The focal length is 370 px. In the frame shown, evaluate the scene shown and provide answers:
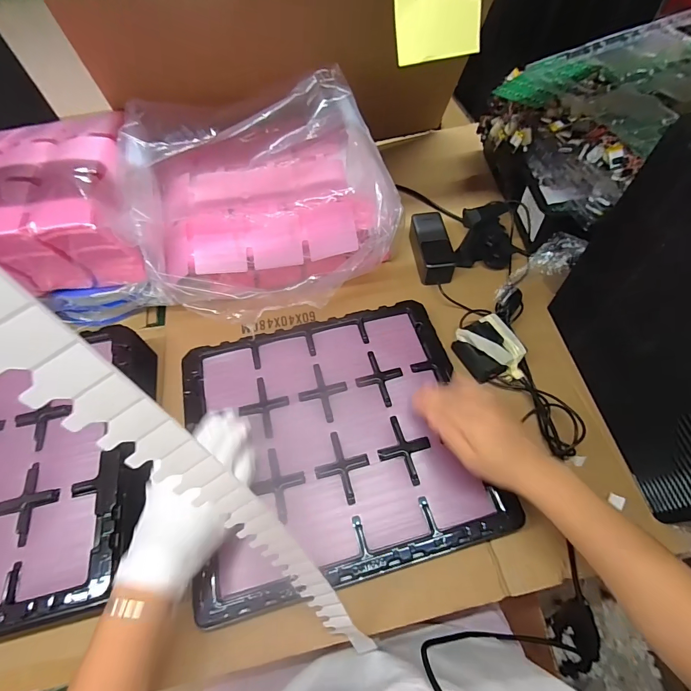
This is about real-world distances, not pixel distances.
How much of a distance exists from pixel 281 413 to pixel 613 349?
0.447 m

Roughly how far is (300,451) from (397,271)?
35.6cm

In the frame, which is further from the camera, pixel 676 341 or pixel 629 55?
pixel 629 55

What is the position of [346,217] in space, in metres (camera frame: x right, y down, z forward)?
(0.001, -0.187, 0.538)

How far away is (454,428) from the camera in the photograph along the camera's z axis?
1.320 feet

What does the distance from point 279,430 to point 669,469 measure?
0.463 metres

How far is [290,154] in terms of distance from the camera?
2.008ft

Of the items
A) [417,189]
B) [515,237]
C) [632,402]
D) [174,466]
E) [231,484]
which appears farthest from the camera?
[417,189]

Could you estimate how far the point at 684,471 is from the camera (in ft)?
1.326

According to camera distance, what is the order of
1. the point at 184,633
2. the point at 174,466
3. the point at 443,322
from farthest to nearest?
the point at 443,322 → the point at 184,633 → the point at 174,466

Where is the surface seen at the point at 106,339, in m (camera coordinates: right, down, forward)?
(-0.336, -0.008, 0.519)

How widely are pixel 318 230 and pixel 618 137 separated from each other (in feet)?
1.445

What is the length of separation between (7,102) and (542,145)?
108.6cm

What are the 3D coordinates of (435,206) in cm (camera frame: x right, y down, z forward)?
(17.7, -27.2, 72.3)

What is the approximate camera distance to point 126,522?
400 millimetres

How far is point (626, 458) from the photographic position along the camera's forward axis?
475mm

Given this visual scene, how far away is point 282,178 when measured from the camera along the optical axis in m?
0.587

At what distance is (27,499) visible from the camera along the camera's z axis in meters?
0.416

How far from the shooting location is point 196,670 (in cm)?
39.6

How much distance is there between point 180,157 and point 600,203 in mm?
641

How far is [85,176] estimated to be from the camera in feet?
1.611

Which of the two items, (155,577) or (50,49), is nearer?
(155,577)

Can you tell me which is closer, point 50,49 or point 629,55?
point 629,55
